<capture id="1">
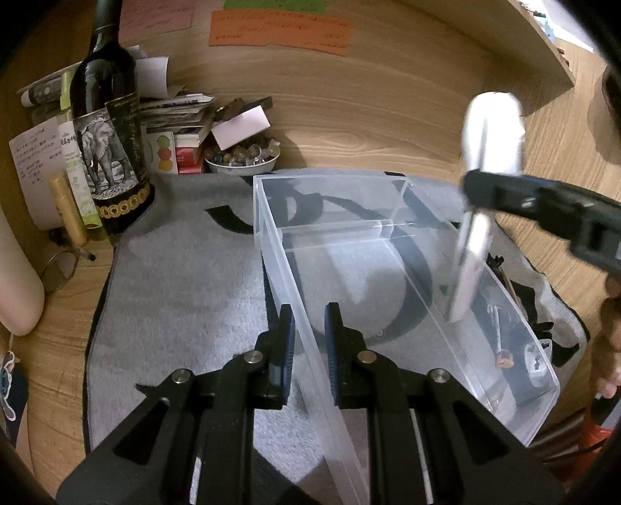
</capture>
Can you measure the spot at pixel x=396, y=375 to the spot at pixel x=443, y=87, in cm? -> 50.1 centimeters
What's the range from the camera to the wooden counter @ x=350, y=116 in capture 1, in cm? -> 35.7 centimeters
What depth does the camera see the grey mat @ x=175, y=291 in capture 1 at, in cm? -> 18.0 centimeters
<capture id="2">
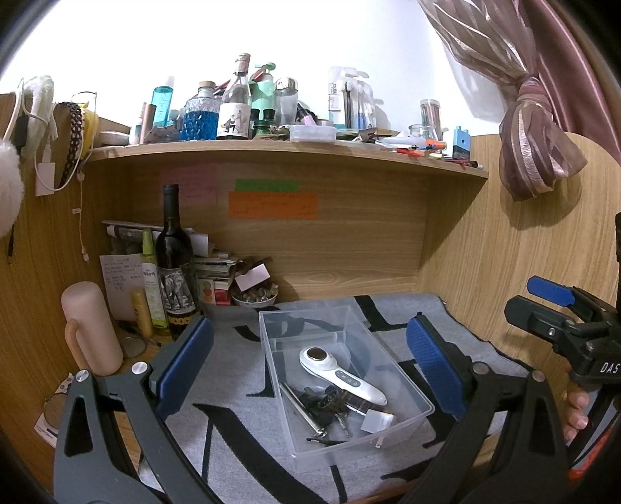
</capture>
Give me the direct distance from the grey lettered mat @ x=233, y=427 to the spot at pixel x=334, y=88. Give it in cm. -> 64.6 centimeters
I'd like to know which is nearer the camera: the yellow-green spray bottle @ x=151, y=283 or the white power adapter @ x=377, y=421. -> The white power adapter
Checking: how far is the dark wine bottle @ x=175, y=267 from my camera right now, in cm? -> 34.5 centimeters
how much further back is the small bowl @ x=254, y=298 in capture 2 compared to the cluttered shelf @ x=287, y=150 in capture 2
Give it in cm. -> 17.8 centimeters
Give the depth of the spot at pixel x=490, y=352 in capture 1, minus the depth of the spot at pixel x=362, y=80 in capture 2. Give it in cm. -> -31.1 centimeters
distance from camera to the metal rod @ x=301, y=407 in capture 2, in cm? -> 26.0 centimeters
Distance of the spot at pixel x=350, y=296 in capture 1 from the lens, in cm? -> 20.8 centimeters
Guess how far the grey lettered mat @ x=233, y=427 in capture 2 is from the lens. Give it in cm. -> 22.9 centimeters
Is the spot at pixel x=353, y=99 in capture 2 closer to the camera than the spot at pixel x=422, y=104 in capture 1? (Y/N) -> N
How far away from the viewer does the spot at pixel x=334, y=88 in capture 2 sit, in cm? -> 44.4 centimeters
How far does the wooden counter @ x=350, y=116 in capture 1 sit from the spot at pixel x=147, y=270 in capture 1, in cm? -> 37.3 centimeters
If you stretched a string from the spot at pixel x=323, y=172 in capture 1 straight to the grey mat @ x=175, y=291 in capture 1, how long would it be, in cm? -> 27.6 centimeters
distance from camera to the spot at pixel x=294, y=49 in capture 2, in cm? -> 44.7 centimeters
